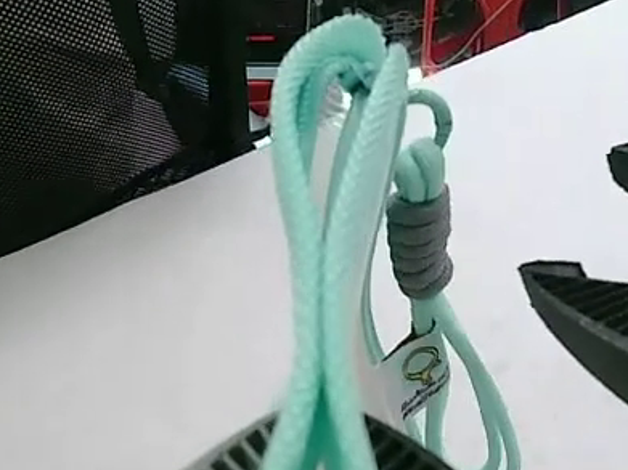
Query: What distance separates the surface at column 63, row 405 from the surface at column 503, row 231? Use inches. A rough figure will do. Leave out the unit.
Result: 10
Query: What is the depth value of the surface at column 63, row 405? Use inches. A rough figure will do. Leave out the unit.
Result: 14
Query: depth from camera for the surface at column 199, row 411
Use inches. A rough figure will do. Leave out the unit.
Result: 14
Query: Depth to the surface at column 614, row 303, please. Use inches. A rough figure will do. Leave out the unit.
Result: 5
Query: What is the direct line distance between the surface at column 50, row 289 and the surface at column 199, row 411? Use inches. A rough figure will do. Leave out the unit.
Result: 5
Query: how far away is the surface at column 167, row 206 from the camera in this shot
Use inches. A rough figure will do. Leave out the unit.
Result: 19
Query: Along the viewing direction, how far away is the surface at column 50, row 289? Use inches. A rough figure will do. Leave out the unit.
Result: 17
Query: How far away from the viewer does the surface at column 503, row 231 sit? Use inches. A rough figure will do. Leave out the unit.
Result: 16
